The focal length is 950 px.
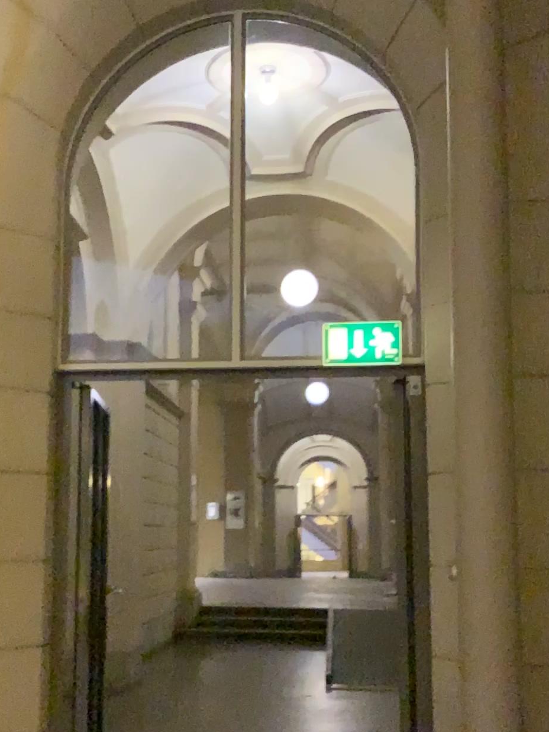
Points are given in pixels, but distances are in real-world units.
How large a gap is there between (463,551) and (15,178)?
107 inches

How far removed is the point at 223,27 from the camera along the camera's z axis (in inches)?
189

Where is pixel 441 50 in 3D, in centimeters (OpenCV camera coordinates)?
(66, -125, 390)

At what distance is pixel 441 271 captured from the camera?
164 inches

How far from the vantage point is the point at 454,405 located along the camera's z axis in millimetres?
3579

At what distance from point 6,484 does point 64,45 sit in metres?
2.14

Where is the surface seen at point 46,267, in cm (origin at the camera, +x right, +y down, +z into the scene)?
(-109, -47, 451)

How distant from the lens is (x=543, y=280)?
4.18m

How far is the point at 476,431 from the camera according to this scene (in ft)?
11.3

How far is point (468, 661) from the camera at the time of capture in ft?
11.0

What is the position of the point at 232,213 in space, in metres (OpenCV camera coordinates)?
(-0.21, -0.74, 4.70)

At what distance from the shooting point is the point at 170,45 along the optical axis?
483 centimetres

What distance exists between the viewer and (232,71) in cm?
477

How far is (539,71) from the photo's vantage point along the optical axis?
13.9 ft
